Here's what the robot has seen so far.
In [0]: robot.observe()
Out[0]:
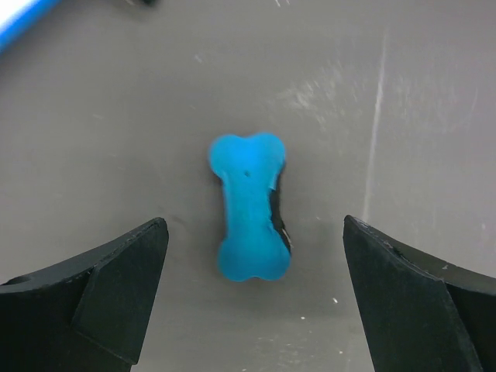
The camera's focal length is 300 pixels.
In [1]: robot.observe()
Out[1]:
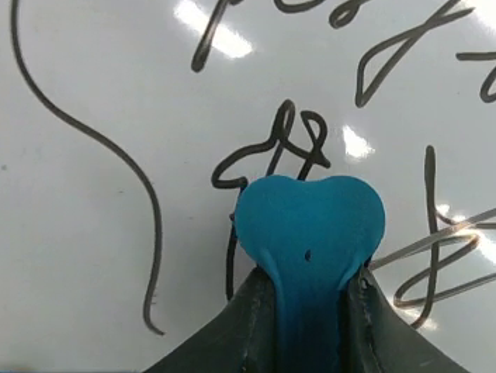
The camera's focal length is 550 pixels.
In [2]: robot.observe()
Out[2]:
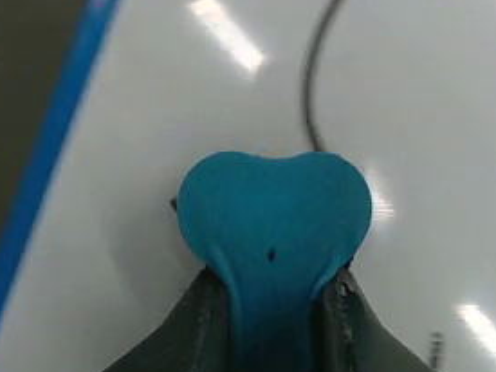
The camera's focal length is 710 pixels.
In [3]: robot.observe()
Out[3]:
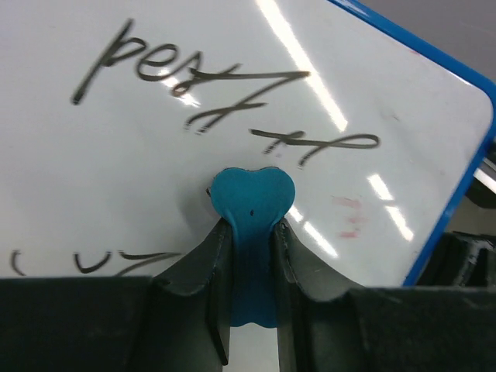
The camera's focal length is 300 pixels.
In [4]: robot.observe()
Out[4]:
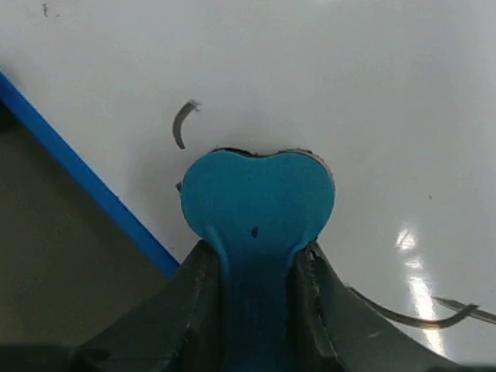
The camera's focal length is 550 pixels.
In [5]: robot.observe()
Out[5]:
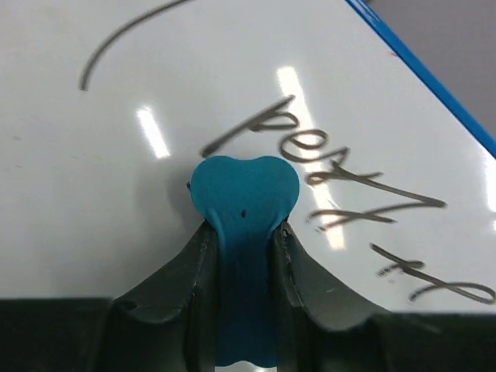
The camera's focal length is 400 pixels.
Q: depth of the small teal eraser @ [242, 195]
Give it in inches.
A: I'd estimate 5.1 inches.
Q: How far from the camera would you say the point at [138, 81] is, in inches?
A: I'd estimate 5.9 inches.
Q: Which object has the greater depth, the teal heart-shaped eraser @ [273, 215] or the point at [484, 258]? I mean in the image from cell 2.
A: The point at [484, 258] is further away.
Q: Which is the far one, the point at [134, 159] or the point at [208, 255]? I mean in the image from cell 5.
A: The point at [134, 159] is more distant.
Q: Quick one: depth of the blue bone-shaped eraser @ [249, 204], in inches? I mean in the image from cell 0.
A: Maybe 5.8 inches.
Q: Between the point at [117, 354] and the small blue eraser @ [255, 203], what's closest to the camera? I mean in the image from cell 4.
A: The point at [117, 354] is nearer the lens.
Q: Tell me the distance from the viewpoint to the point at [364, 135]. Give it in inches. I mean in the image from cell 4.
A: 5.6 inches.
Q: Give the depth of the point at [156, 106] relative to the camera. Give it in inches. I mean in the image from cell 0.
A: The point at [156, 106] sits about 6.7 inches away.
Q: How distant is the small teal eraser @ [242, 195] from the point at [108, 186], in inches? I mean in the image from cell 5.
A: Best guess: 2.1 inches.
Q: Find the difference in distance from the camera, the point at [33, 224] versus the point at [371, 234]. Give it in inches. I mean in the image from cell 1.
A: The point at [33, 224] is farther by 2.4 inches.
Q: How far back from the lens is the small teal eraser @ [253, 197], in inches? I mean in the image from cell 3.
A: That's 5.0 inches.
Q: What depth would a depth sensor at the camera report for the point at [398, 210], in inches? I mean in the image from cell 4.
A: It's roughly 5.8 inches from the lens.
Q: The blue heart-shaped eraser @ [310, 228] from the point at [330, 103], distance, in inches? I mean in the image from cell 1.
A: roughly 2.4 inches
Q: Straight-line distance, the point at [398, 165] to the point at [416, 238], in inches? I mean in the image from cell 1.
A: Looks like 1.0 inches.
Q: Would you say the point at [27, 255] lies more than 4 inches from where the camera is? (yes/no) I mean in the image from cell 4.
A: yes
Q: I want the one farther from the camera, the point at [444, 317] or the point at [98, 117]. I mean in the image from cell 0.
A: The point at [98, 117] is further.
